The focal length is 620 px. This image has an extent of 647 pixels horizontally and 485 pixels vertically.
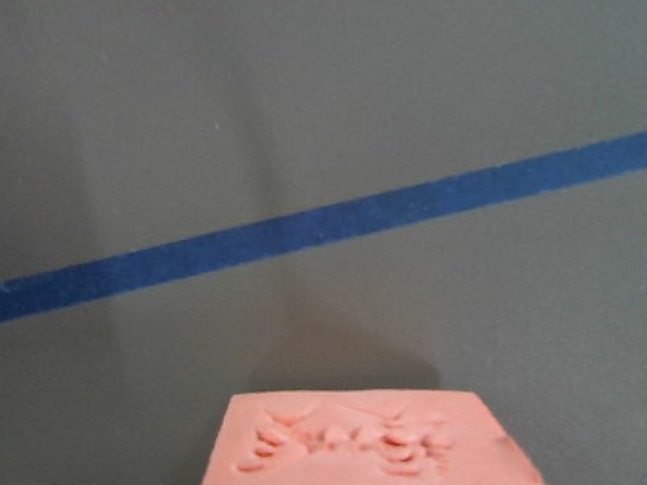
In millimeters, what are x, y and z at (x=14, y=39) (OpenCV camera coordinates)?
(-76, -50, 151)

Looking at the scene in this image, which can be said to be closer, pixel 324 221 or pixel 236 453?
pixel 236 453

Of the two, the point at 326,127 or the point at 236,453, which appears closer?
the point at 236,453

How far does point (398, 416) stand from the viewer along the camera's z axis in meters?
0.138

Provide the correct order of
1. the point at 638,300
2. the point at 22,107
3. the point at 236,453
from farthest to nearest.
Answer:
the point at 638,300, the point at 22,107, the point at 236,453

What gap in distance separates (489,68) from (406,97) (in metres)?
0.024

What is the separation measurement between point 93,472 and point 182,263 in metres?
0.059

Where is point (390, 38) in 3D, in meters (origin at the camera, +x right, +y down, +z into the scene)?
(0.017, -0.053, 0.161)

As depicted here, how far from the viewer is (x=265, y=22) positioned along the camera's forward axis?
6.19 inches

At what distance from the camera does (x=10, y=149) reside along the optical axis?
0.154 m

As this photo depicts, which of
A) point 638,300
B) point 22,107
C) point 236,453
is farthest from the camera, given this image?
point 638,300

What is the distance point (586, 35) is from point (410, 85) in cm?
5.0

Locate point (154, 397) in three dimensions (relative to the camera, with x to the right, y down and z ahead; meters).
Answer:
(-0.044, 0.040, 0.163)

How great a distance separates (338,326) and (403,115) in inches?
2.29

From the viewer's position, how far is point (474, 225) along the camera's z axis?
0.167 meters

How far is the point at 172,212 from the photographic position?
159mm

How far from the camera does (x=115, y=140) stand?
0.156 meters

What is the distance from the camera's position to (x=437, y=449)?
0.125m

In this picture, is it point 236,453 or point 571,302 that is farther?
point 571,302

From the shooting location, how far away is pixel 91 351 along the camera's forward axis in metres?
0.160

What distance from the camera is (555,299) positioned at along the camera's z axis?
0.172 m

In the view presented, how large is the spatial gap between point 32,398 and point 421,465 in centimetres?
10.1

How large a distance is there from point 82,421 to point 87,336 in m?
0.022
